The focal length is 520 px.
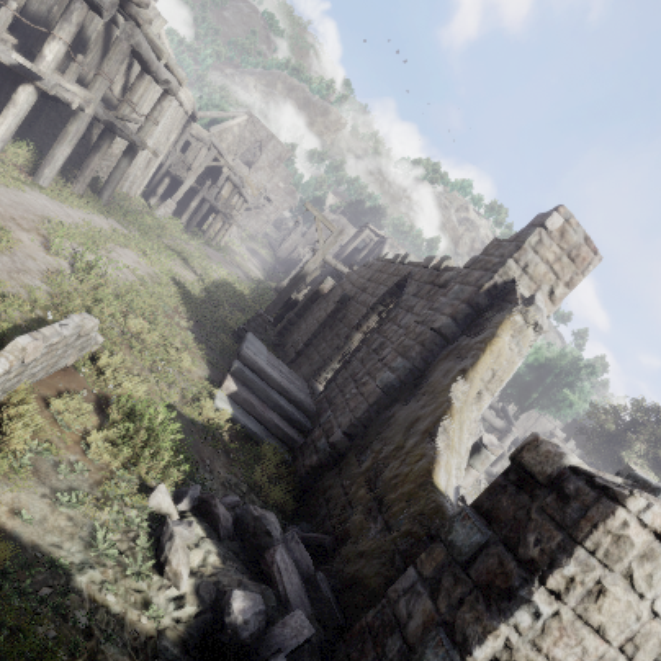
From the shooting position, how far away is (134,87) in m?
16.1

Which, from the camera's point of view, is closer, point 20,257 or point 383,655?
point 383,655

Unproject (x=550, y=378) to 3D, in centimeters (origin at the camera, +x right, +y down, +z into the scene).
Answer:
(1614, 369, 3967)

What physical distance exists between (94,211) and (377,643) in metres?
14.2

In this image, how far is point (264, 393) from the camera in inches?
464

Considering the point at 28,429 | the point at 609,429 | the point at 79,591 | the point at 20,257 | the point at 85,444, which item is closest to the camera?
the point at 79,591

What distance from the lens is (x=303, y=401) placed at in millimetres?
12741

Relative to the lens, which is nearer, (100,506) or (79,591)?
(79,591)

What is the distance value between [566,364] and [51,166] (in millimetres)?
36199

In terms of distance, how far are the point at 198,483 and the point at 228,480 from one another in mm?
953

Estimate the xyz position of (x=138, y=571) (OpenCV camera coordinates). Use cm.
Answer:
(-202, 253, 524)

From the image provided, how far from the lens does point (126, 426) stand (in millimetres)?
6783

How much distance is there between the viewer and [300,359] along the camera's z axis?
706 inches

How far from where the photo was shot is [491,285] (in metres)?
9.49

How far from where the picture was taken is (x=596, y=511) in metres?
4.19

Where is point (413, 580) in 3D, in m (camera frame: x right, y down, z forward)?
(0.83, 2.55, 5.27)

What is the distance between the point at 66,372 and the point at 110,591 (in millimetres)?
3587

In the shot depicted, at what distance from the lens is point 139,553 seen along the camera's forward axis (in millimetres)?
5410

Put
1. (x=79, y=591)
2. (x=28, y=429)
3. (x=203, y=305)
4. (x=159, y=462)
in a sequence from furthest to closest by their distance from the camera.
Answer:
(x=203, y=305), (x=159, y=462), (x=28, y=429), (x=79, y=591)

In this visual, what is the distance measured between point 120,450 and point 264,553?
2265 mm

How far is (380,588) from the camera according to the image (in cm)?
603

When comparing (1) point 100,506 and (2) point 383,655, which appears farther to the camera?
(1) point 100,506

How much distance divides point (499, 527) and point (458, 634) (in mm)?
1005
